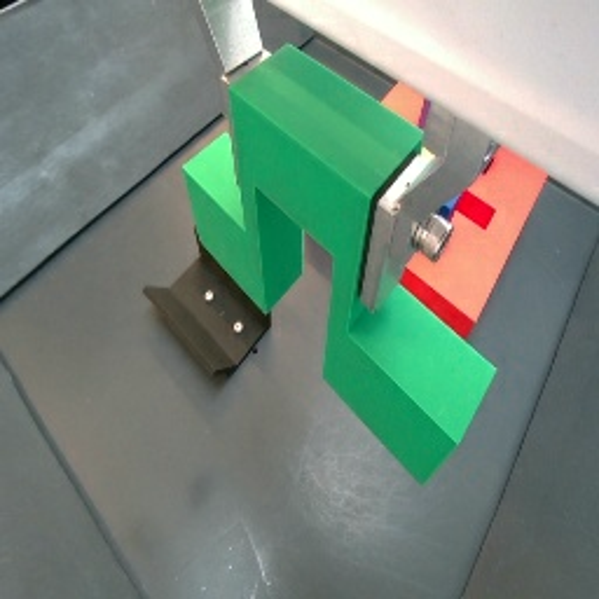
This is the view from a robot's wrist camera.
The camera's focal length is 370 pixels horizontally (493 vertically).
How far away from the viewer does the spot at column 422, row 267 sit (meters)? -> 0.411 meters
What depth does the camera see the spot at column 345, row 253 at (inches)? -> 4.9 inches
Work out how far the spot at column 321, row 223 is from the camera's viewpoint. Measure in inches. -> 5.0 inches
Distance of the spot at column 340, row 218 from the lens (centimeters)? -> 11.8 centimeters
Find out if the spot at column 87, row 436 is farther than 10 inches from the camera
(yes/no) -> yes
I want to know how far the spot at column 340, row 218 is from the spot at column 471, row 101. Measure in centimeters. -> 5.4 centimeters
